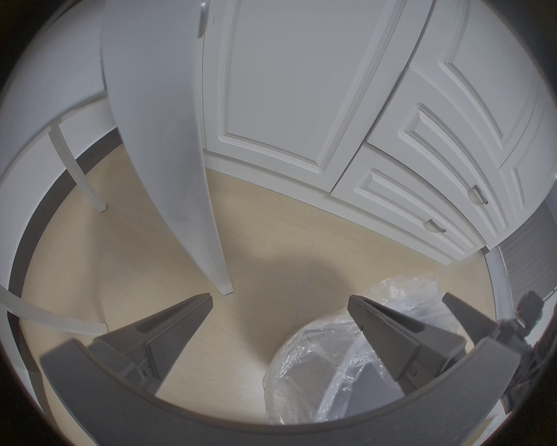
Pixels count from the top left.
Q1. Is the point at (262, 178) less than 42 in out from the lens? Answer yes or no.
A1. Yes.

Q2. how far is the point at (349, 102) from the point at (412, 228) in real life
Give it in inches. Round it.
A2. 18 in.

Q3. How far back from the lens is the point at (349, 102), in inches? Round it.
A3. 9 in.

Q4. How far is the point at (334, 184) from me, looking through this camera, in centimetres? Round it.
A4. 40 cm.

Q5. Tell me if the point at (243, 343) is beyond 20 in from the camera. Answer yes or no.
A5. No.

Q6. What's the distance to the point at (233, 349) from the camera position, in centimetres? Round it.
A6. 24 cm.

